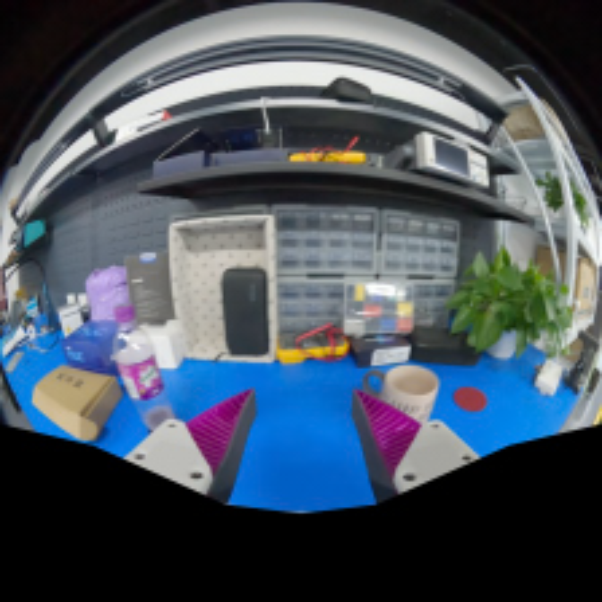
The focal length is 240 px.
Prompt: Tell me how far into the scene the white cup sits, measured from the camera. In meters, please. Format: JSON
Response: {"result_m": 0.490}

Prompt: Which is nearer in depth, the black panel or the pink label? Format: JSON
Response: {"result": "pink label"}

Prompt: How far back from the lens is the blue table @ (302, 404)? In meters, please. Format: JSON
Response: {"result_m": 0.416}

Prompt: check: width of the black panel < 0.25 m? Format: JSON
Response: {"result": true}

